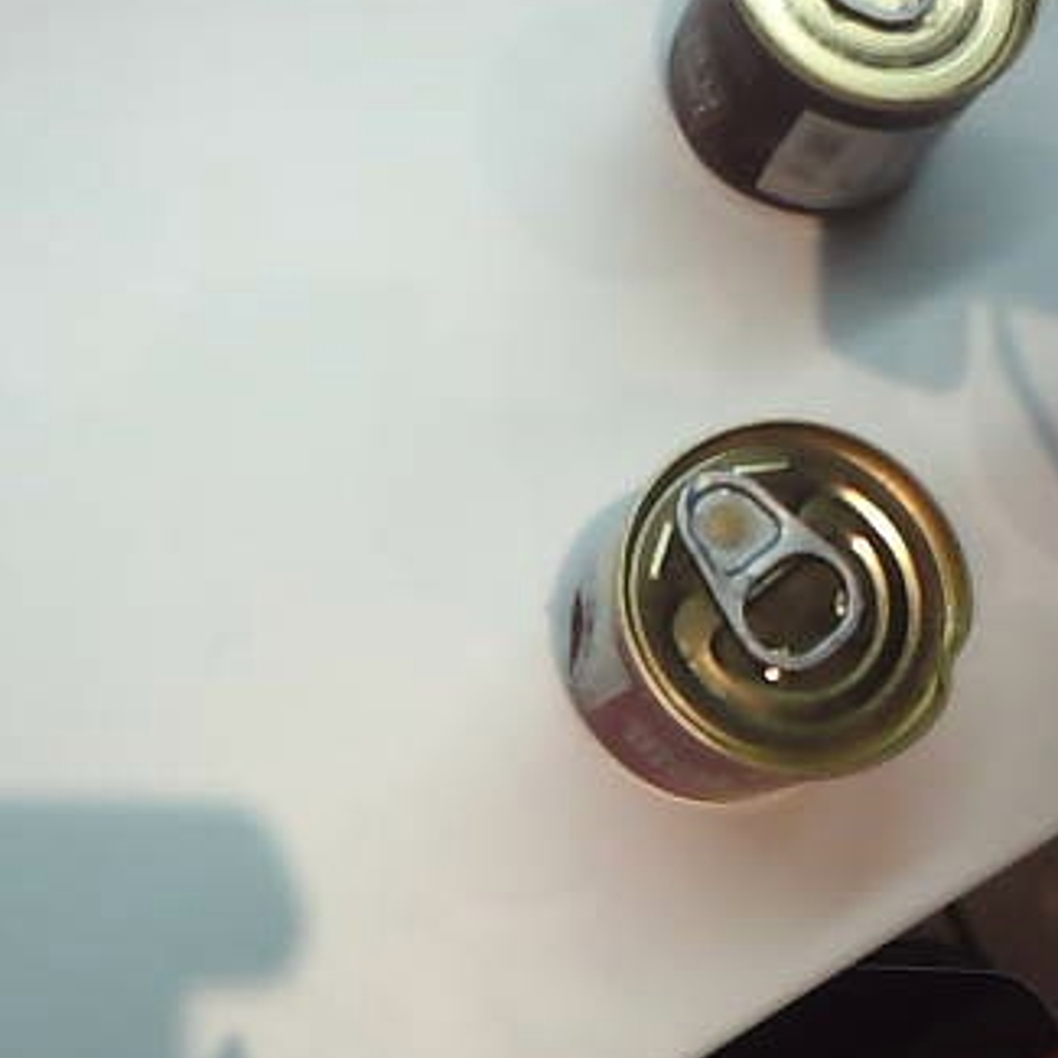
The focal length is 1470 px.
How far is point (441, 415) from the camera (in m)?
0.25
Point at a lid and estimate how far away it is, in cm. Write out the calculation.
Pixel: (792, 568)
Edge pixels: (795, 424), (795, 773)
Size in pixels = 773 - 424 = 349 px
Real size: about 5.3 cm
Depth = focal length * real size / size in pixels = 1470 * 5.3 / 349 = 22.3 cm
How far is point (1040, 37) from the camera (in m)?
0.29
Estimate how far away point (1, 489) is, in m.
0.24
